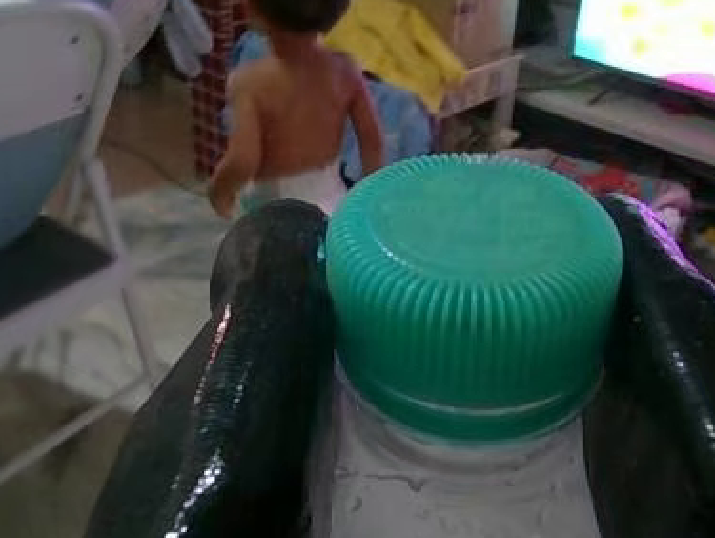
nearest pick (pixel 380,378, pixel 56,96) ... Pixel 380,378
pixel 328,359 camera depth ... 2.9 inches
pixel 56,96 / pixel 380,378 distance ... 34.4 inches
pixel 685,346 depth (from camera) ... 2.6 inches
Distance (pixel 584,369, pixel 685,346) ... 0.4 inches
